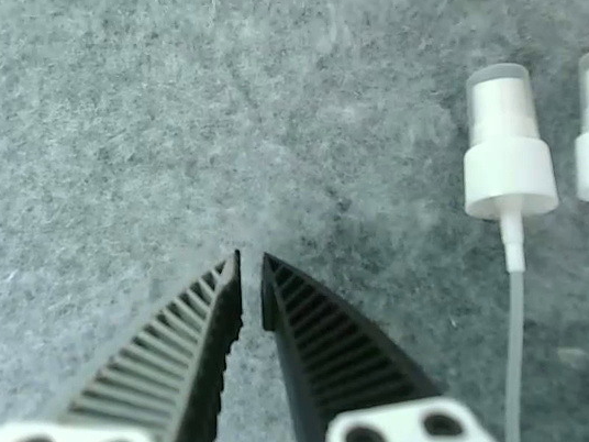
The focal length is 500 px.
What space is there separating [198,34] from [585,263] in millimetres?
128

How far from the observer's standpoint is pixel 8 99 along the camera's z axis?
15.9 centimetres

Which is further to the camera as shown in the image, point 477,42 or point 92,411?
point 477,42

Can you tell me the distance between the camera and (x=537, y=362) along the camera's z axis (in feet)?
0.423

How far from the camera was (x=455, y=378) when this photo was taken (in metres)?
0.131

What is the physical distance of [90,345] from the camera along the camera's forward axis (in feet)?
0.473

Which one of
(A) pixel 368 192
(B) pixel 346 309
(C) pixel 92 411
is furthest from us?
(A) pixel 368 192

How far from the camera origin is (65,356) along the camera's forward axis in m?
0.144

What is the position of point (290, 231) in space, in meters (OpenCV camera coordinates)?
(-0.001, 0.003, 0.141)

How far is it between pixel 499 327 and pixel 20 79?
0.162 meters

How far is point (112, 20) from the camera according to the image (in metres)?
0.157

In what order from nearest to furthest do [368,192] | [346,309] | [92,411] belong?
[92,411], [346,309], [368,192]

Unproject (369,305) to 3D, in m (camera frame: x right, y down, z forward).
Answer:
(0.021, 0.023, 0.137)

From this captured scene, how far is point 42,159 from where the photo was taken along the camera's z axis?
0.154 m

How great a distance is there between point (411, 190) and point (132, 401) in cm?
8.9

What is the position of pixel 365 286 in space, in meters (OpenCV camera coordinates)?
(0.020, 0.018, 0.137)

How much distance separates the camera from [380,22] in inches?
5.76

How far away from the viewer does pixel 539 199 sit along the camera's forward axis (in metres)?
0.116

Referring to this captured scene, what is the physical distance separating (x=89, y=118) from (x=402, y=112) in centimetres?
9.5

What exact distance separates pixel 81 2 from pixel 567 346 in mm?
175

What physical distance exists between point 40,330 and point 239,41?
104 millimetres

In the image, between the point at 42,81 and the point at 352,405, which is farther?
the point at 42,81

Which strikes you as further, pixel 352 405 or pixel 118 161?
pixel 118 161
